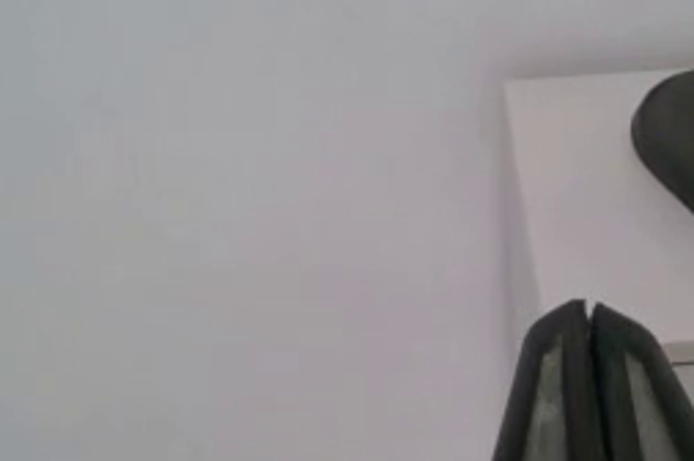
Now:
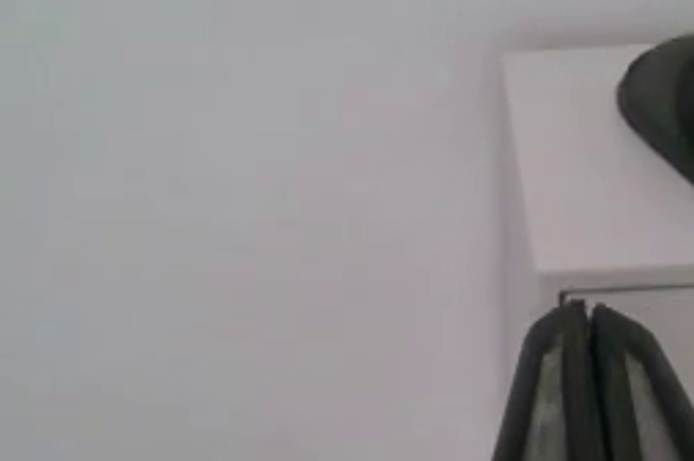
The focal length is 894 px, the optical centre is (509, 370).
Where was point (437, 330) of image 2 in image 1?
[440, 372]
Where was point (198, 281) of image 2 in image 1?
[184, 325]
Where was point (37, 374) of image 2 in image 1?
[15, 424]
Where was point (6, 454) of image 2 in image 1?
out of view
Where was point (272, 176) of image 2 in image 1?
[260, 215]
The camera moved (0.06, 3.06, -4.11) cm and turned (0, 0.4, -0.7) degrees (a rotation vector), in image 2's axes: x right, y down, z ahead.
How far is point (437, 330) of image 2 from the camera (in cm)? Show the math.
In image 1: (440, 372)
Lens distortion: small
Corrected for the turn = (440, 372) rotated by (0, -0.4, 0.7) degrees = (434, 371)
Disparity in y = 371 - 330 = 41 px
Pixels from centre = 371 - 370 = 1 px
Depth = (focal length * move down - pixels from centre * move ahead) / disparity = (894 * 3.06 - 1 * (-4.11)) / 41 = (2735.64 - (-4.11)) / 41 = 2739.75 / 41 = 66.8 cm
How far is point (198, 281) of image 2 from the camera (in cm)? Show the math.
In image 1: (184, 325)
Lens distortion: small
Corrected for the turn = (184, 325) rotated by (0, -0.4, 0.7) degrees = (177, 321)
Disparity in y = 321 - 281 = 40 px
Pixels from centre = 321 - 370 = -49 px
Depth = (focal length * move down - pixels from centre * move ahead) / disparity = (894 * 3.06 - (-49) * (-4.11)) / 40 = (2735.64 - 201.39) / 40 = 2534.25 / 40 = 63.4 cm
